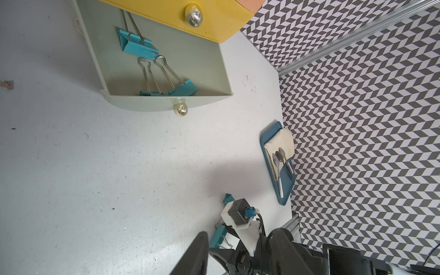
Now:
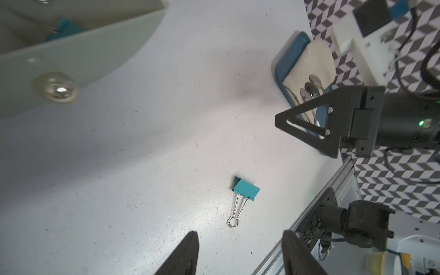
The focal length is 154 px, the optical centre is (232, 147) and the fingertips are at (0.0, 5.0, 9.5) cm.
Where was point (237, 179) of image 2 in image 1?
[228, 194]
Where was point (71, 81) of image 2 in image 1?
[187, 108]
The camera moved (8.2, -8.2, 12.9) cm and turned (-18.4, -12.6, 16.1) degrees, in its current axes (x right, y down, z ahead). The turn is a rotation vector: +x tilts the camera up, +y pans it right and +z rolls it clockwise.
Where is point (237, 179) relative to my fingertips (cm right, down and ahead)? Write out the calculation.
Same point in image 1: (228, 194)
Lens distortion: small
With the camera's turn undone = (228, 194) rotated by (18.4, 12.6, -16.1) degrees = (268, 139)
Parallax in y = 139 − 179 = -40 px
Pixels from centre = 139 − 147 = -8 px
Depth = (focal length × move down − pixels from centre × move ahead) ÷ parallax = (154 × (-8.2) − (-8) × 12.9) ÷ (-40) = (-1262.8 − (-103.2)) ÷ (-40) = -1159.6 ÷ (-40) = 29.0 cm
Right of the camera ≈ 0.9 cm
Down from the camera ≈ 5.5 cm
Offset = (right, down, depth) − fingertips = (0.9, 5.5, 29.0) − (0.0, 5.0, 9.5) = (0.9, 0.5, 19.5) cm
Between the fingers? no
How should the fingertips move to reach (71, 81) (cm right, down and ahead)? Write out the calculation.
Same point in image 1: (187, 108)
Lens distortion: small
With the camera's turn undone = (187, 108) rotated by (18.4, 12.6, -16.1) degrees = (202, 64)
Parallax in x = 202 − 71 = 131 px
Pixels from centre = 202 − 232 = -30 px
Depth = (focal length × move right − pixels from centre × move ahead) ÷ parallax = (154 × 8.2 − (-30) × 12.9) ÷ 131 = (1262.8 − (-387)) ÷ 131 = 1649.8 ÷ 131 = 12.6 cm
Right of the camera ≈ -13.2 cm
Down from the camera ≈ -5.1 cm
Offset = (right, down, depth) − fingertips = (-13.2, -5.1, 12.6) − (0.0, 5.0, 9.5) = (-13.2, -10.1, 3.1) cm
Between the fingers? no
